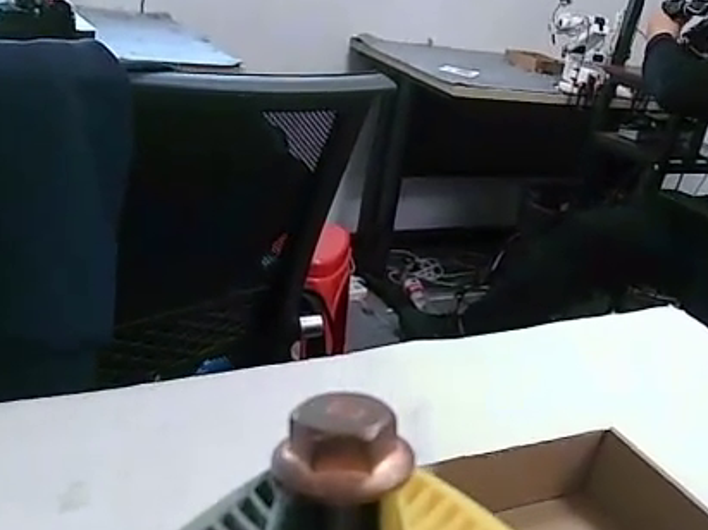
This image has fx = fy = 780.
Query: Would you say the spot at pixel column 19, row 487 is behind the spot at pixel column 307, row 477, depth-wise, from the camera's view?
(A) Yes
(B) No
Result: A
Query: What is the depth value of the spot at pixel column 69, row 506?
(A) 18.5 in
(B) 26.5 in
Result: A
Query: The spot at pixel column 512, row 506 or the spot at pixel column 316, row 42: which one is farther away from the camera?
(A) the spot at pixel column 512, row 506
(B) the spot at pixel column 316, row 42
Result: B
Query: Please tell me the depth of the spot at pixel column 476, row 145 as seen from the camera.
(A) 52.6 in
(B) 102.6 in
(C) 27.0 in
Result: B
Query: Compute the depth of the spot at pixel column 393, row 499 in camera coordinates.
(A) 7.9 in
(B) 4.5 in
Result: B
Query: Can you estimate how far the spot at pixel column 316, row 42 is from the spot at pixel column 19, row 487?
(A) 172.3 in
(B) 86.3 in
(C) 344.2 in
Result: B
